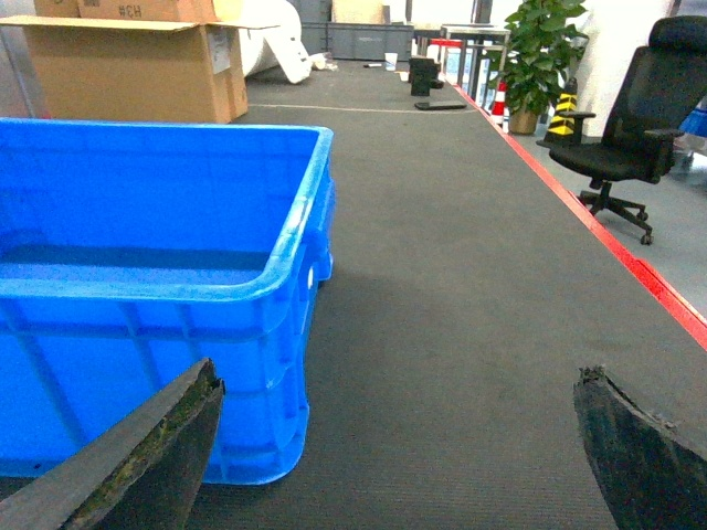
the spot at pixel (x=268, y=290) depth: 23.2 cm
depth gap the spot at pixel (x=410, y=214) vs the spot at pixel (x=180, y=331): 50.4 cm
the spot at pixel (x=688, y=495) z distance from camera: 7.2 cm
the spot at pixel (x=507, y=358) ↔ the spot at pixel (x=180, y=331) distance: 31.8 cm
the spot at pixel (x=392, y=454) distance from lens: 33.9 cm
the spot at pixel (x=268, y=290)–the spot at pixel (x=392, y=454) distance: 18.3 cm
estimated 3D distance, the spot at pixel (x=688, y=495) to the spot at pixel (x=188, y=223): 55.3 cm
